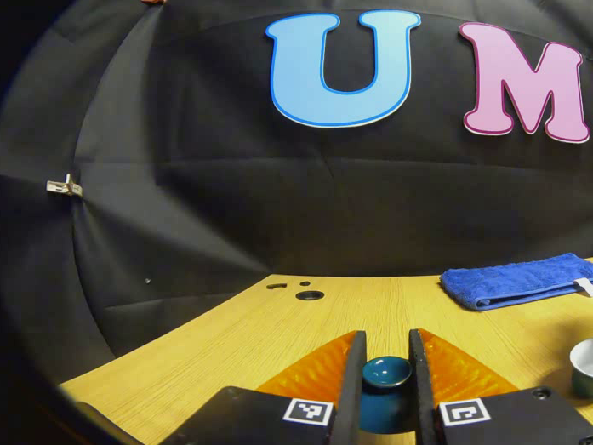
Input: what depth is the wooden table at [253, 339] at
I need it in mm.
Output: 335
Input: Tell me which of point [289, 83] and the teal teacup lid at [387, 385] is more distant from the lens.
Output: point [289, 83]
Input: Measure the straight-line distance from the folded blue towel at [521, 281] to the wooden table at [253, 339]. I need it in mm.
Output: 467
Input: What's the range from the camera to the folded blue towel at [521, 281]? I need it in mm.
Output: 358
Input: How far is point [257, 378] to the teal teacup lid at [387, 385]? I need it in mm.
Output: 195
